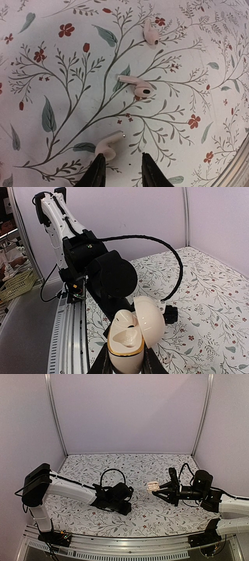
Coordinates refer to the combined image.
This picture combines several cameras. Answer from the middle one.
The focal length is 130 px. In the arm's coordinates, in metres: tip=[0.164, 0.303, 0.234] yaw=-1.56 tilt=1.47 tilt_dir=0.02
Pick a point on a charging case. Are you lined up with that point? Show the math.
Charging case: pixel (125, 343)
Where the gripper would land if lowered vertically: (126, 347)
Error right in the picture ≈ 0.003 m
Error up in the picture ≈ -0.010 m, after correcting for the viewing angle (in raw pixels, the point is above the landing spot)
Picture right, in the arm's axes = (cos(yaw), sin(yaw)) = (cos(-1.56), sin(-1.56)) = (0.011, -1.000)
Picture up, in the arm's axes = (-sin(yaw), cos(yaw)) = (1.000, 0.011)
Move = error right · picture right + error up · picture up = 0.003 · (0.011, -1.000) + (-0.010) · (1.000, 0.011) = (-0.010, -0.003) m
New position = tip + move = (0.164, 0.303) + (-0.010, -0.003) = (0.154, 0.300) m
Distance to move = √((-0.010)² + (-0.003)²) = 0.010 m
Lined up (within 0.02 m)? 0.010 < 0.02, so yes
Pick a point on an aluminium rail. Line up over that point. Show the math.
Aluminium rail: pixel (72, 335)
Where the gripper would land if lowered vertically: (126, 347)
Error right in the picture ≈ -0.212 m
Error up in the picture ≈ 0.183 m
Picture right, in the arm's axes = (cos(yaw), sin(yaw)) = (cos(-1.56), sin(-1.56)) = (0.011, -1.000)
Picture up, in the arm's axes = (-sin(yaw), cos(yaw)) = (1.000, 0.011)
Move = error right · picture right + error up · picture up = -0.212 · (0.011, -1.000) + 0.183 · (1.000, 0.011) = (0.181, 0.214) m
New position = tip + move = (0.164, 0.303) + (0.181, 0.214) = (0.345, 0.517) m
Distance to move = √(0.181² + 0.214²) = 0.280 m
Already lined up (within 0.02 m)? 0.280 ≥ 0.02, so no
